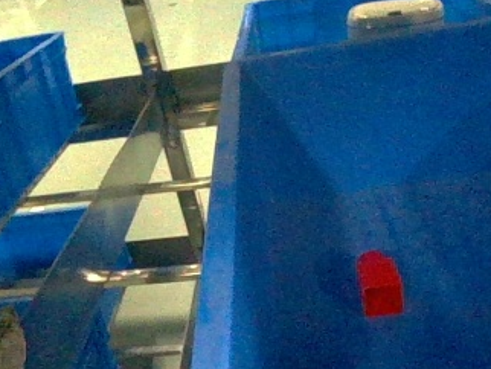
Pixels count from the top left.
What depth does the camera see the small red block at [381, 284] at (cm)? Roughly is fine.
~50 centimetres.

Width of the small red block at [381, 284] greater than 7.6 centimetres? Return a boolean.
False

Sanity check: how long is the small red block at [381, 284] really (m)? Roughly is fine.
~0.06 metres.

